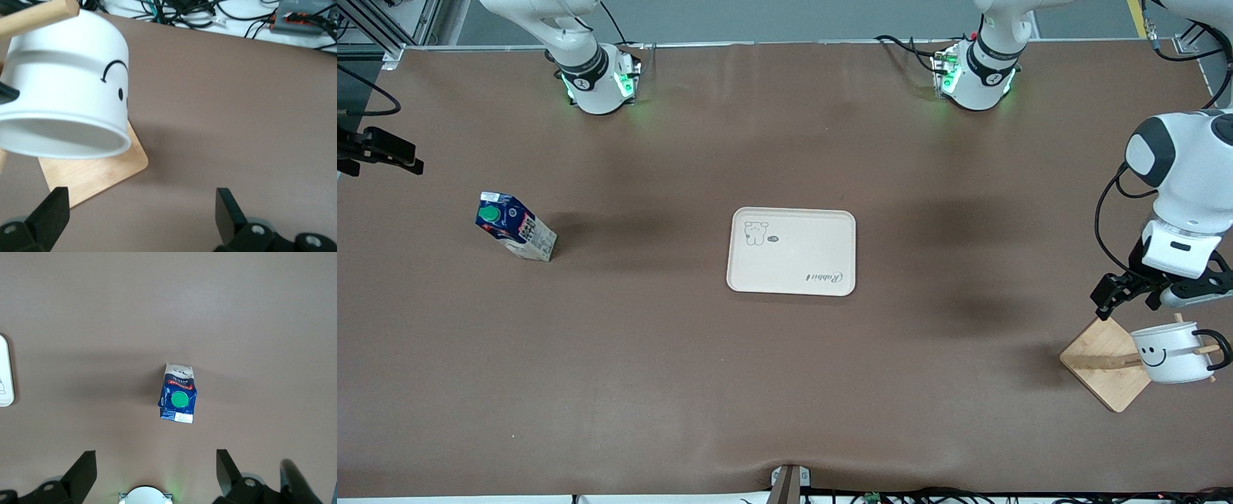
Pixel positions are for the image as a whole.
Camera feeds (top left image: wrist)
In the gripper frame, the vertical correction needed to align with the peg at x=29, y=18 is 10.8 cm up.
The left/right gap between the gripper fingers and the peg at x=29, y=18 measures 5.0 cm left.
